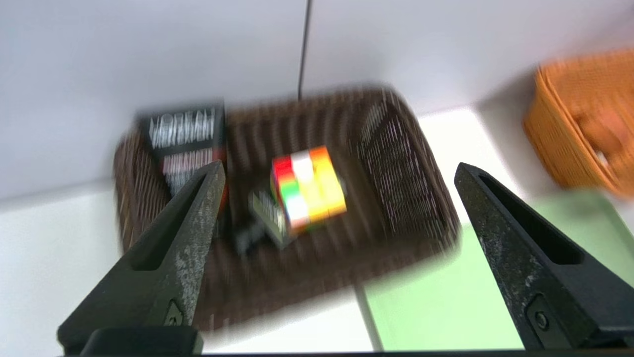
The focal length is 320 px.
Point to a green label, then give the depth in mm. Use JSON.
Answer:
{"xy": [269, 218], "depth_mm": 339}

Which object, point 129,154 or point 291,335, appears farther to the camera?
point 291,335

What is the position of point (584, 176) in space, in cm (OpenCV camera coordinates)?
(33.7, -0.3, 40.0)

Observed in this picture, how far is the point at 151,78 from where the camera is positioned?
0.860 feet

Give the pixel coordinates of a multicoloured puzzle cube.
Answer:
(307,188)

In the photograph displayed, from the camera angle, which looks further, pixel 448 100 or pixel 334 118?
pixel 448 100

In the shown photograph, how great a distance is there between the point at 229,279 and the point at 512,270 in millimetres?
311

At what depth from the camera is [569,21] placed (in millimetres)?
368

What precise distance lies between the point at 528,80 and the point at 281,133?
0.381m

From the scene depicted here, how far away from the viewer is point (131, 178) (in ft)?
0.934

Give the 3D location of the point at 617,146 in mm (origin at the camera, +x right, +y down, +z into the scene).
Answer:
(419, -45, 444)

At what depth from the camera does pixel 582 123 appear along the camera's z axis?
47.1 centimetres

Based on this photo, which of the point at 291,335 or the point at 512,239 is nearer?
the point at 512,239

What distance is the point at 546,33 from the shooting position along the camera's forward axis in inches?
14.86

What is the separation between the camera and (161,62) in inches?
9.88

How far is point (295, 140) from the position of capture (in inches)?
15.02

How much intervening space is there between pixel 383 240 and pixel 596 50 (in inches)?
16.28

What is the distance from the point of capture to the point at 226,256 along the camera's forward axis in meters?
0.358

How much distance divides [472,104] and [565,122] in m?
0.129
